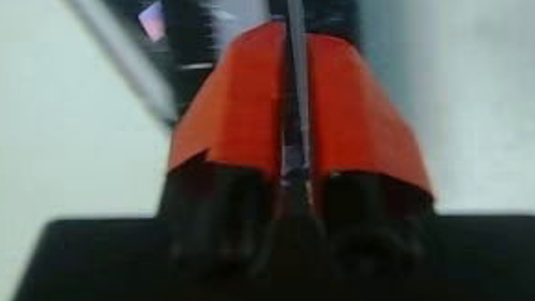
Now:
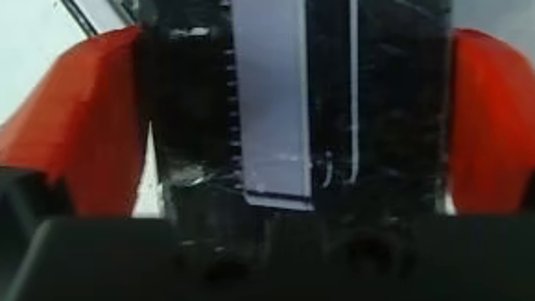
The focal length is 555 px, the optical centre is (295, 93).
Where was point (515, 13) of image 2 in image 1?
[417, 52]
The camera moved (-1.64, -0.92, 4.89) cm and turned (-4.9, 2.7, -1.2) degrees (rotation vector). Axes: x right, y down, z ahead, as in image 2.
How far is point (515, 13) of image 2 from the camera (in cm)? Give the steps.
Match in image 1: (417, 52)
Lens distortion: small
Corrected for the turn = (417, 52) rotated by (4.9, -2.7, 1.2) degrees = (392, 7)
Disparity in x = 392 - 515 = -123 px
Pixels from centre = 392 - 295 = 97 px
Depth = (focal length · move right - pixels from centre · move ahead) / disparity = (555 · (-1.64) - 97 · 4.89) / (-123) = (-910.2 - 474.33) / (-123) = -1384.53 / (-123) = 11.3 cm
